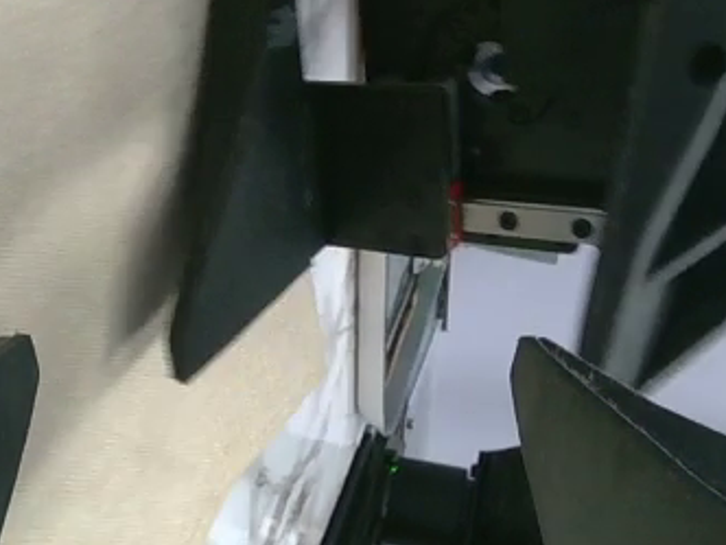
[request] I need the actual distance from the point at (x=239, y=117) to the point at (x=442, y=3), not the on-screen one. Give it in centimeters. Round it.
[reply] About 6 cm, straight-line.
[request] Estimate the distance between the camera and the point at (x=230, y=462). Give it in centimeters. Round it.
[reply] Somewhere near 30 cm.
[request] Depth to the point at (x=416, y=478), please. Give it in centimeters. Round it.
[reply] About 60 cm from the camera.
